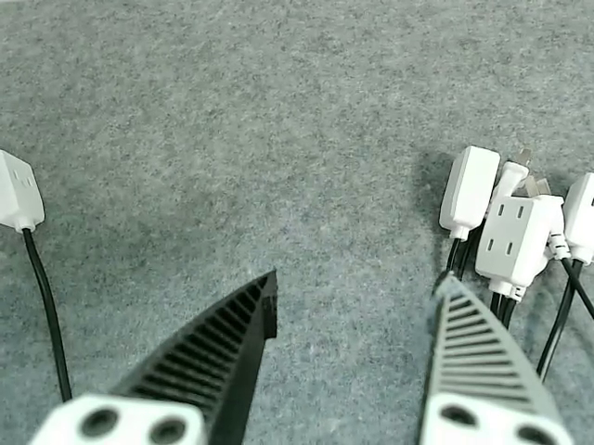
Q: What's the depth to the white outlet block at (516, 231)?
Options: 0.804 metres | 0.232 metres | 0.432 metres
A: 0.232 metres
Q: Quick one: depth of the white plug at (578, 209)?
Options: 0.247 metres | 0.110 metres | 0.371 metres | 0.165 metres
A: 0.247 metres
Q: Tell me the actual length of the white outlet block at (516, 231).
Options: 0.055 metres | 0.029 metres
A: 0.055 metres
